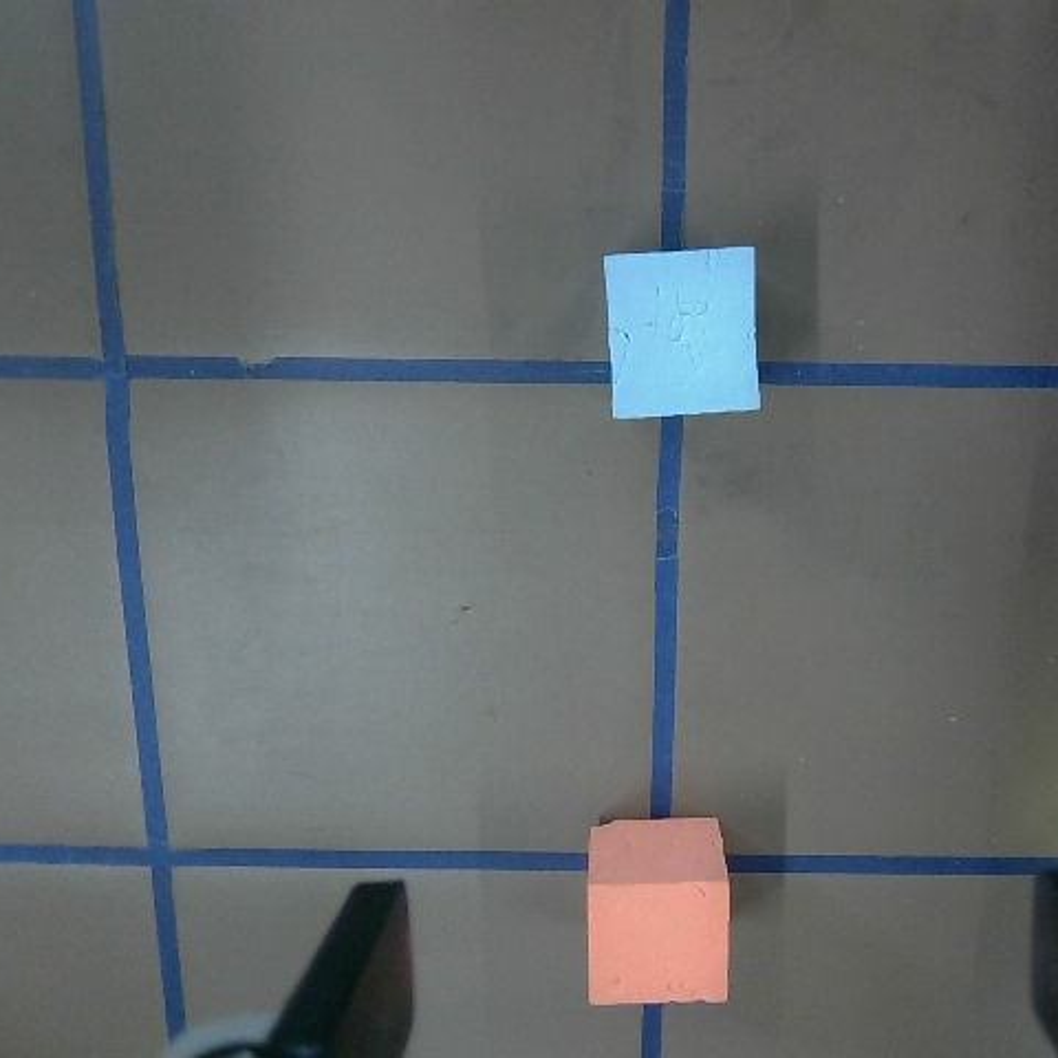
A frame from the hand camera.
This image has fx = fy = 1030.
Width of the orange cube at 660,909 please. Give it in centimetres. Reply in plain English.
Looks like 6.1 centimeters.
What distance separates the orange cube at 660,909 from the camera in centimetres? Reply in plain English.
Roughly 43.8 centimeters from the viewpoint.
